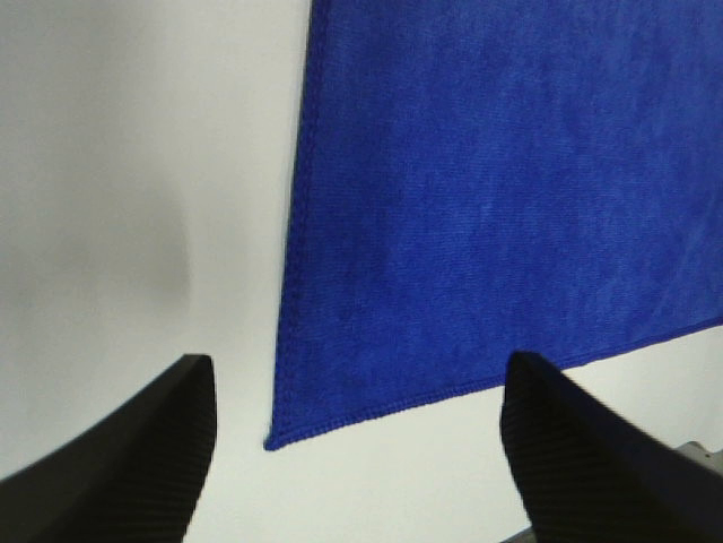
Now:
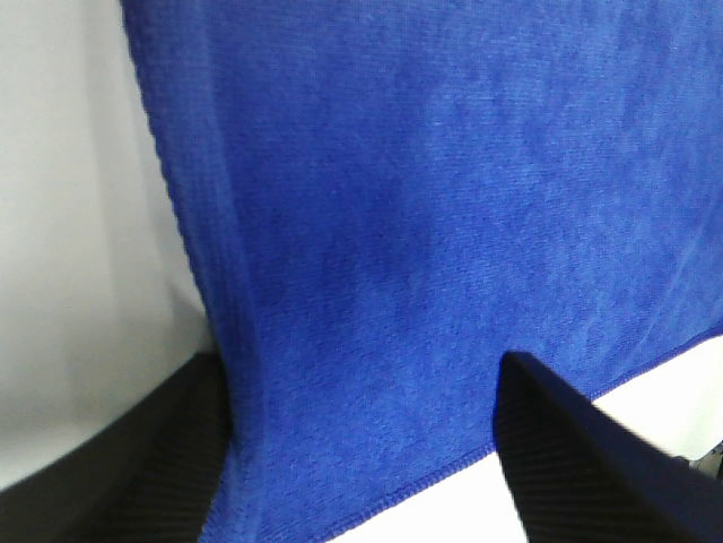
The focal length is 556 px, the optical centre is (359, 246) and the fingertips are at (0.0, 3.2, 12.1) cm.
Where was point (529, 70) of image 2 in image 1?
[567, 66]
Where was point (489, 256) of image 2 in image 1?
[537, 204]
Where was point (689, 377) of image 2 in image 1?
[700, 358]
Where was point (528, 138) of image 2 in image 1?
[566, 116]
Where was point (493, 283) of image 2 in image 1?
[539, 226]
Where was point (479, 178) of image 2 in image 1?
[531, 140]
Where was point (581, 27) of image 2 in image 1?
[603, 39]
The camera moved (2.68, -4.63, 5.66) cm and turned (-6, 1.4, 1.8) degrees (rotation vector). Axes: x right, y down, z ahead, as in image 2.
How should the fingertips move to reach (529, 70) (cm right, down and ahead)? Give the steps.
Match in image 1: (567, 66)
Lens distortion: small
Corrected for the turn = (567, 66) rotated by (6, -1.4, -1.8) degrees = (553, -5)
Parallax in y = -5 − 70 = -75 px
Pixels from centre = -5 − 246 = -251 px
Depth = (focal length × move down − pixels from centre × move ahead) / parallax = (556 × (-4.63) − (-251) × 5.66) / (-75) = (-2574.28 − (-1420.66)) / (-75) = -1153.62 / (-75) = 15.4 cm
Right of the camera = (x − centre x) × depth / focal length = (529 − 359) × 15.4 / 556 = 4.7 cm
Down from the camera = (y − centre y) × depth / focal length = (70 − 246) × 15.4 / 556 = -4.9 cm
Offset = (right, down, depth) − fingertips = (4.7, -4.9, 15.4) − (0.0, 3.2, 12.1) = (4.7, -8.1, 3.3) cm
Would the fingertips close on that exact spot? no
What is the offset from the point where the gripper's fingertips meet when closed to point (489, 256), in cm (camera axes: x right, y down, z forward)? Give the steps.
Match in image 1: (537, 204)
Lens distortion: small
Corrected for the turn = (537, 204) rotated by (6, -1.4, -1.8) degrees = (522, 140)
Parallax in y = 140 − 256 = -116 px
Pixels from centre = 140 − 246 = -106 px
Depth = (focal length × move down − pixels from centre × move ahead) / parallax = (556 × (-4.63) − (-106) × 5.66) / (-116) = (-2574.28 − (-599.96)) / (-116) = -1974.32 / (-116) = 17.0 cm
Right of the camera = (x − centre x) × depth / focal length = (489 − 359) × 17.0 / 556 = 4.0 cm
Down from the camera = (y − centre y) × depth / focal length = (256 − 246) × 17.0 / 556 = 0.3 cm
Offset = (right, down, depth) − fingertips = (4.0, 0.3, 17.0) − (0.0, 3.2, 12.1) = (4.0, -2.9, 4.9) cm
Would the fingertips close on that exact spot? no
